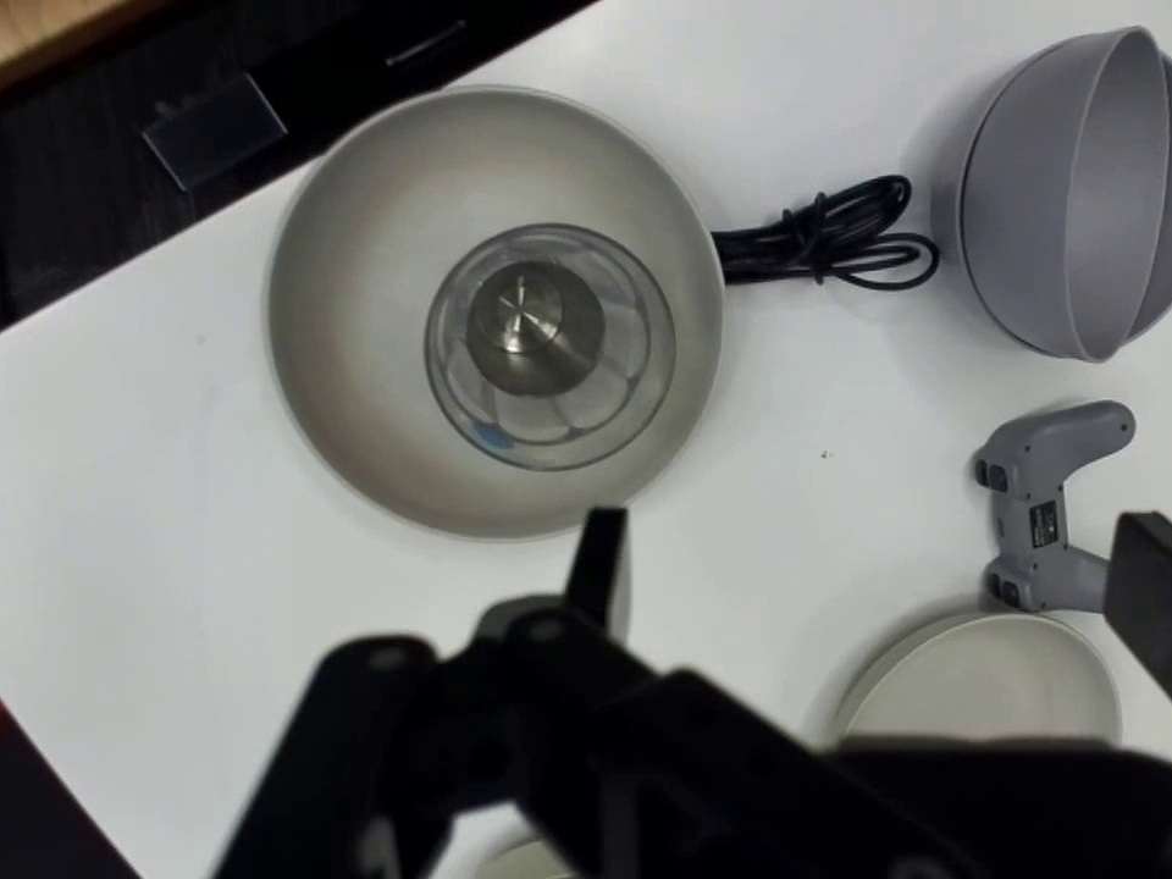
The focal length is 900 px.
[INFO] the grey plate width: 8.8 inches
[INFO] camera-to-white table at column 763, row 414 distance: 21.3 inches
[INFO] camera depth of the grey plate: 17.7 inches
